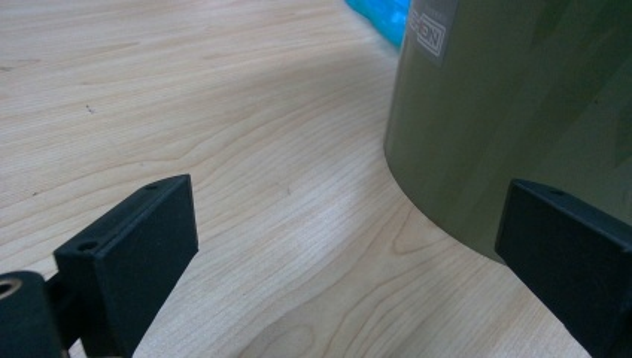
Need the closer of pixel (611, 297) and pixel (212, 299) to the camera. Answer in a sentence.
Pixel (611, 297) is the nearer one.
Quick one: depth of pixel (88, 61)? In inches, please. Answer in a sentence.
Pixel (88, 61) sits about 9.8 inches away.
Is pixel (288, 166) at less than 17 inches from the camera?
Yes.
